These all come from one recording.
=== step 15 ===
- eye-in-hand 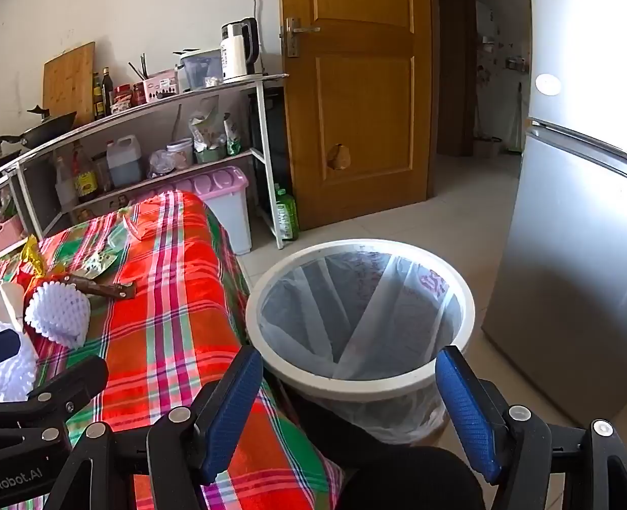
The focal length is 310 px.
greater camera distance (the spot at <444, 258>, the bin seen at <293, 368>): The spot at <444, 258>
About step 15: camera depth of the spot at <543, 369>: 0.57m
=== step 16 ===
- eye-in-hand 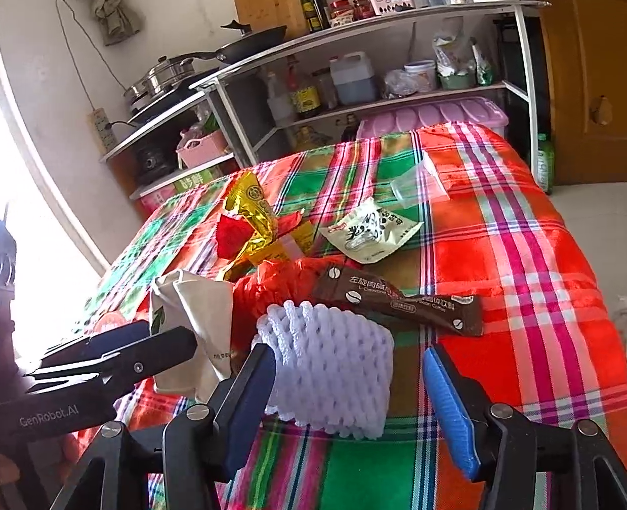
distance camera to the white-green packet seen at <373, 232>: 0.24m
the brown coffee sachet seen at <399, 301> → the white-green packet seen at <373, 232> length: 0.10m
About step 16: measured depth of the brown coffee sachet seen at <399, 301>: 0.15m
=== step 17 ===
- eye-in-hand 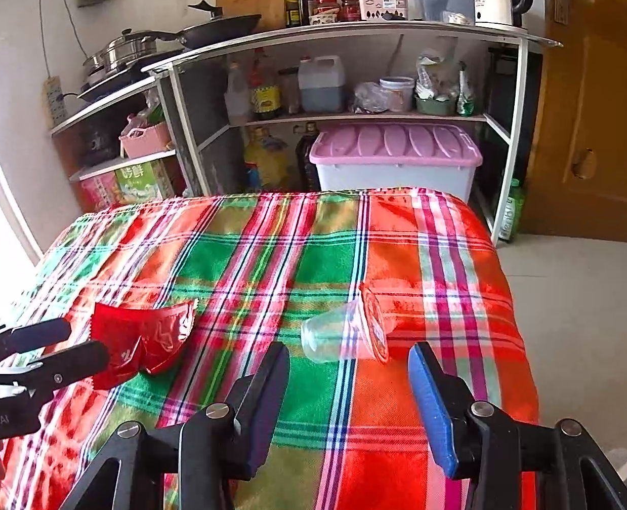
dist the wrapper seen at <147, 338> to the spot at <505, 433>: 0.21m
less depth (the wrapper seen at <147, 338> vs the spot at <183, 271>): The wrapper seen at <147, 338>
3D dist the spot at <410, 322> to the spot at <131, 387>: 0.20m
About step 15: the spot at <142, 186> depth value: 1.26m
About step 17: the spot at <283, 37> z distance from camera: 0.70m
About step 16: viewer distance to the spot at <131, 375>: 0.12m
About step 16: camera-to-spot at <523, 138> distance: 0.93m
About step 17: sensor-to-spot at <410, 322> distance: 0.19m
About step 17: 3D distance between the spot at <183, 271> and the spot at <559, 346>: 0.91m
